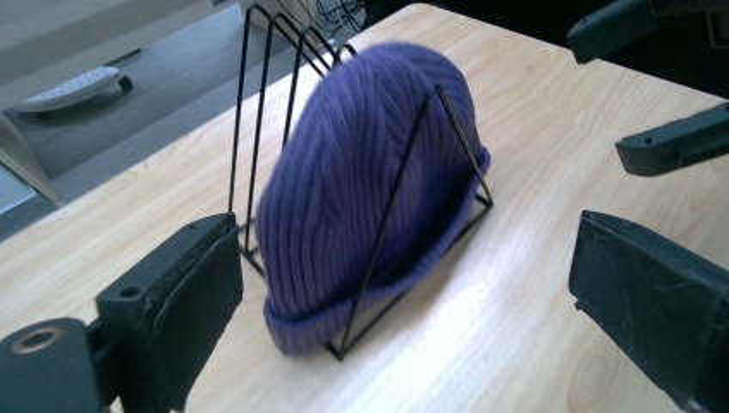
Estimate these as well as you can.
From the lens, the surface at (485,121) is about 415 mm away.
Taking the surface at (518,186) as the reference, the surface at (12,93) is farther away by 677 mm.
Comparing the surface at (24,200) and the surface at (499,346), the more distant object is the surface at (24,200).
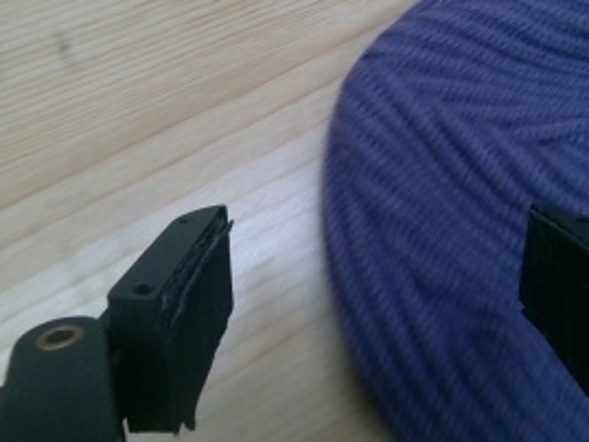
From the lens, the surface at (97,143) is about 152 mm away.
